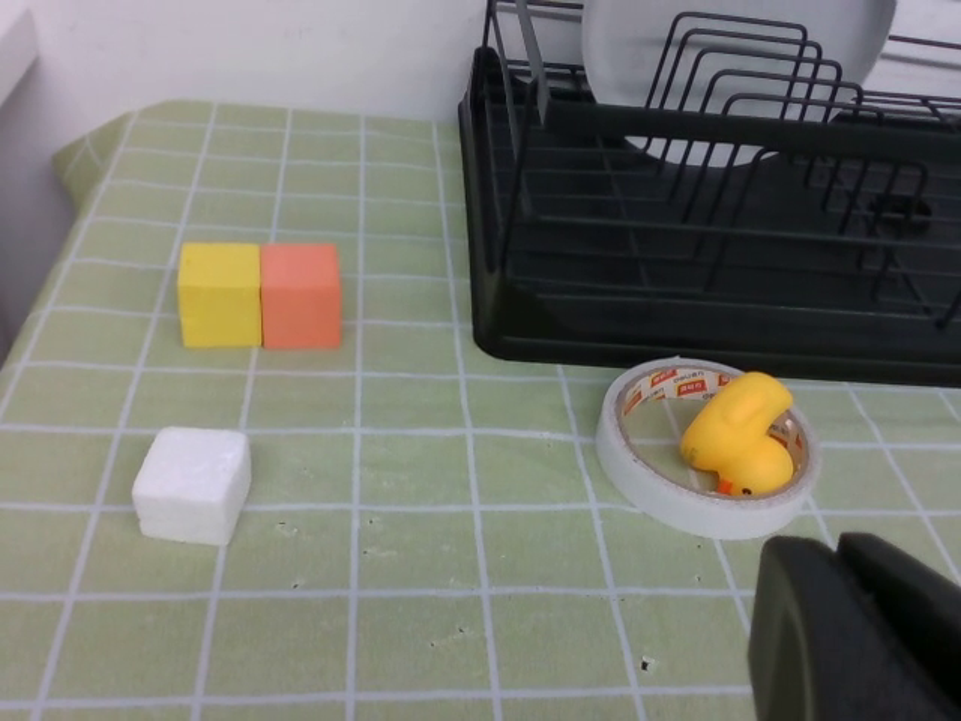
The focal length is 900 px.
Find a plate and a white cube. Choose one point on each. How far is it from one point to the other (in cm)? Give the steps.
Plate: pixel (631, 44), depth ≈ 61.3 cm
White cube: pixel (192, 482), depth ≈ 34.1 cm
Difference in the image plane ≈ 33.7 cm
Depth difference = 61.3 − 34.1 = 27.2 cm
Straight-line distance = √(difference in the image plane² + depth difference²) = √(33.7² + 27.2²) = 43.3 cm
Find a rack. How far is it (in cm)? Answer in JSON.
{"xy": [676, 338], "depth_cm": 46.4}
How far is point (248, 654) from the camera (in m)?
0.321
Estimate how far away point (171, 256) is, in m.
0.514
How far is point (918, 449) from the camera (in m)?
0.430
